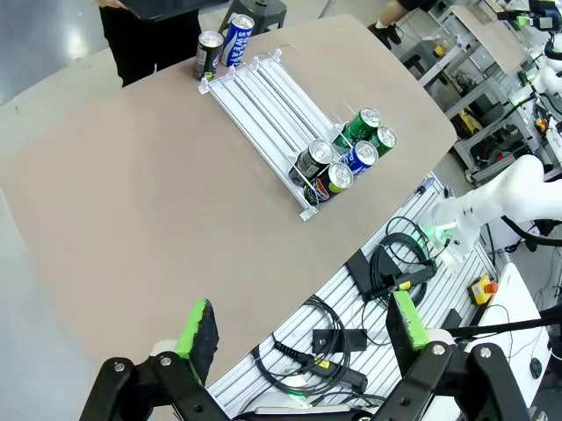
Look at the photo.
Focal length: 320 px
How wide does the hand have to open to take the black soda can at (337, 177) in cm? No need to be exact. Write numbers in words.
Five centimetres
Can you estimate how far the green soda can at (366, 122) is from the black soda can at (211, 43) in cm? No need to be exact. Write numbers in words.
Thirty-six centimetres
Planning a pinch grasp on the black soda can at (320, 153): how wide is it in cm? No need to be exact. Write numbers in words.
Five centimetres
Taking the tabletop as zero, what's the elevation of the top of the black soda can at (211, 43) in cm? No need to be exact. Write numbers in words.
Twelve centimetres
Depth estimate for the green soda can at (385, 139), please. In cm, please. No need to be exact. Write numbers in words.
Sixty-one centimetres
